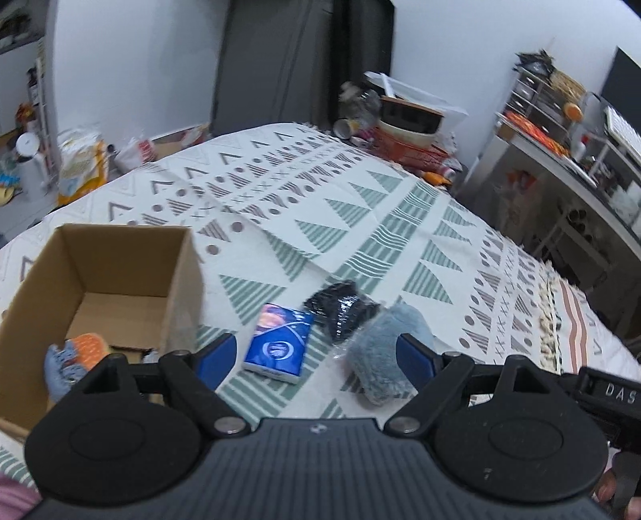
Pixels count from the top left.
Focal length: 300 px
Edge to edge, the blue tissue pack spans 4.8 cm.
